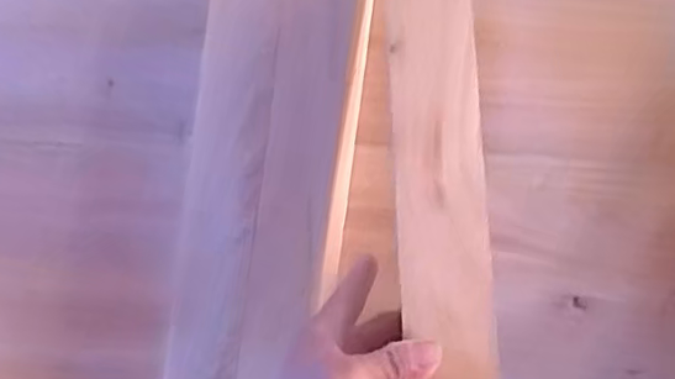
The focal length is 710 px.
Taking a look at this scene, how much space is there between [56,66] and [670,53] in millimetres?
539

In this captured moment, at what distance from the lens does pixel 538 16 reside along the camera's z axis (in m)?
0.60

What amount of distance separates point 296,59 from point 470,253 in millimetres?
225

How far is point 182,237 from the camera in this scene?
594 mm

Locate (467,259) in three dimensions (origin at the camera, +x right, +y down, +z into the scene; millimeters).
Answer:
(84, 45, 444)

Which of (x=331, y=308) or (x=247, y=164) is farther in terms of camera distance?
(x=247, y=164)

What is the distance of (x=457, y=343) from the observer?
42.5 centimetres

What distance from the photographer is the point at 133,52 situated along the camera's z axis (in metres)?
0.68

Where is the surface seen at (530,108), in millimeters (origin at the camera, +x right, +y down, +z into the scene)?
(166, -70, 593)

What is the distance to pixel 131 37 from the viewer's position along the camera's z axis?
67.5 centimetres

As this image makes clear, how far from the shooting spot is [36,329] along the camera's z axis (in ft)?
2.28

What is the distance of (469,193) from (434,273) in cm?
5.8

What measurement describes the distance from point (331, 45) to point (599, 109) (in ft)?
0.76

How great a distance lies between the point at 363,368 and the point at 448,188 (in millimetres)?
130

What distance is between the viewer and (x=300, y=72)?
575mm

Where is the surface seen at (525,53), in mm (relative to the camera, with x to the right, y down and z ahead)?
(163, -116, 598)

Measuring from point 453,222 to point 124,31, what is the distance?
0.38m

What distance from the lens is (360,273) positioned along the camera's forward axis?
48.2 cm

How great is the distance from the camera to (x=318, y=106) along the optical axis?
0.56 metres

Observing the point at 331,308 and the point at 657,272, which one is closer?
the point at 331,308
